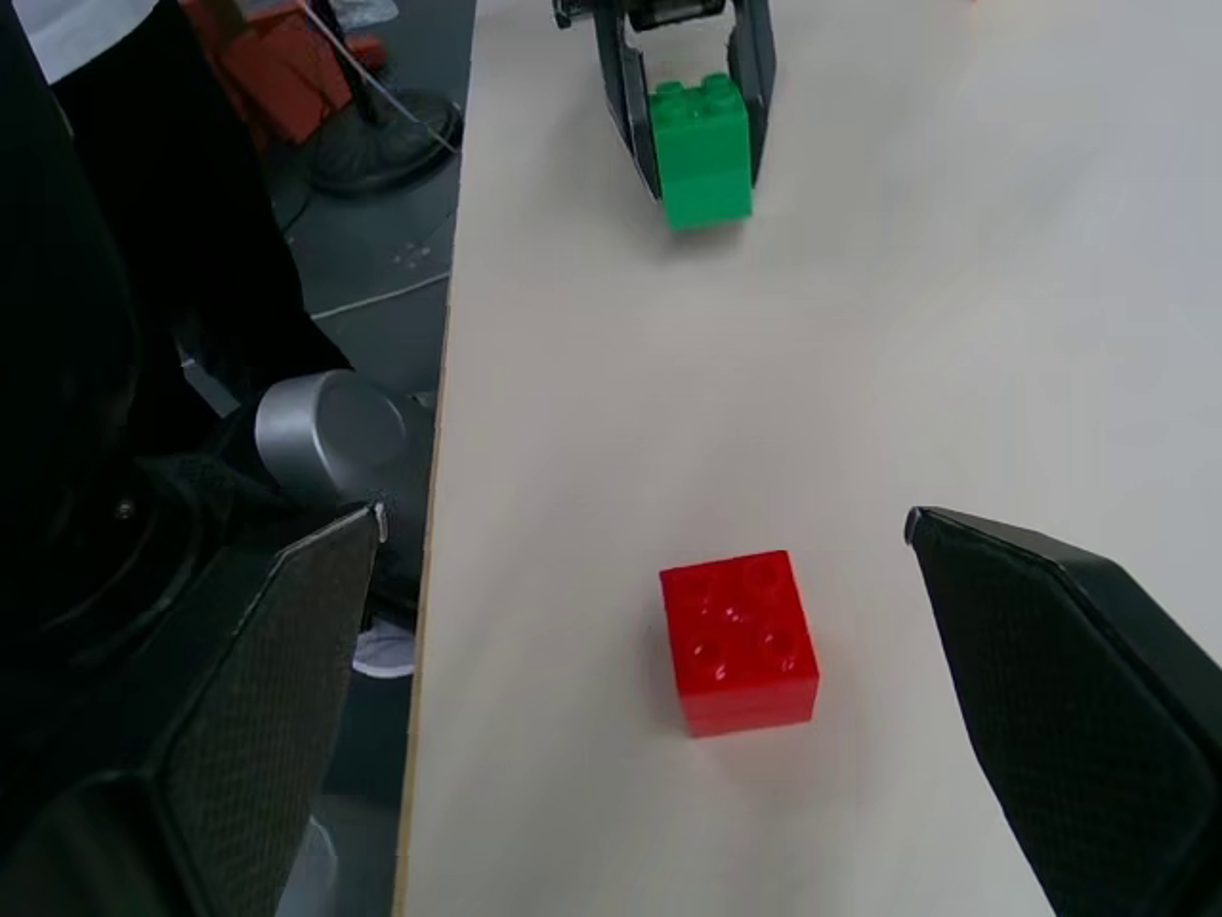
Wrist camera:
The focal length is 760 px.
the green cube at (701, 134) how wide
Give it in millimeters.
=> 33 mm
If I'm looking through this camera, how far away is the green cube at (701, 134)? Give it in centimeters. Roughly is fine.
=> 27 cm
